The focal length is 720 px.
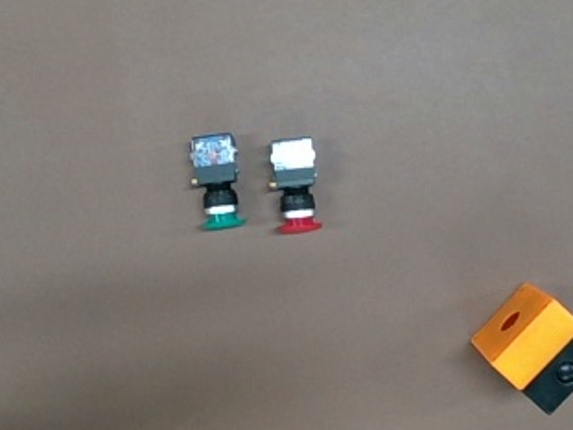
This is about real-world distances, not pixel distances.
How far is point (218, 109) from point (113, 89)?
92 millimetres

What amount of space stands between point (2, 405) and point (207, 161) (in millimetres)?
296

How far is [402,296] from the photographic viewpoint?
24.84 inches

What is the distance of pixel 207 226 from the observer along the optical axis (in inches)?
23.68

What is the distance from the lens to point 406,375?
63.8 centimetres

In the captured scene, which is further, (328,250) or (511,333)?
(328,250)

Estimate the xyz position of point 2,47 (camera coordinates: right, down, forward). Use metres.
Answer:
(-0.242, -0.143, 0.615)

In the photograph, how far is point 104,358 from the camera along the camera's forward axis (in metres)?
0.641

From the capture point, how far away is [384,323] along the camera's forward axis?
634 millimetres

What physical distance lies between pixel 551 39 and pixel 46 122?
437 mm

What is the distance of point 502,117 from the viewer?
0.613 m

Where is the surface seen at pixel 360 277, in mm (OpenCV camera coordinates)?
(65, 56, 630)

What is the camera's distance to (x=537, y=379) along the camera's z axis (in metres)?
0.558

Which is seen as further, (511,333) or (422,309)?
(422,309)

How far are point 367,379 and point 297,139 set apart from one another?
0.223 metres

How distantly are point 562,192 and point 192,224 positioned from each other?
1.064ft

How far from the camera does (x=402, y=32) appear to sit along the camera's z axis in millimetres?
607

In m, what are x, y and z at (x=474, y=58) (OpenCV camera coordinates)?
(0.159, -0.132, 0.608)

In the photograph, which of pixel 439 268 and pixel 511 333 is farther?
pixel 439 268

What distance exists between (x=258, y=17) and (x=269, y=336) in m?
0.277

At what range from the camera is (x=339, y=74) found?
2.008 ft
